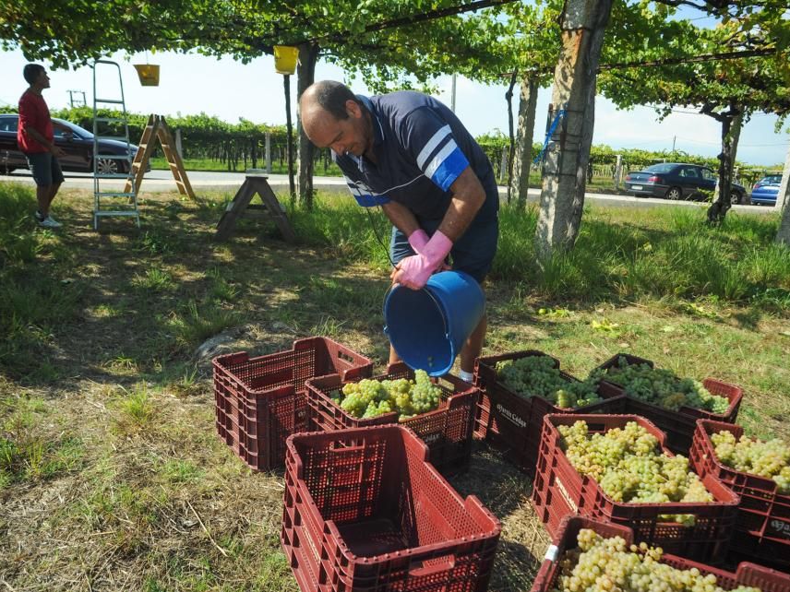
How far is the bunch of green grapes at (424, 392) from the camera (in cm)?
238.5
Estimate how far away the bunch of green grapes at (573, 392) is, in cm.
262.6
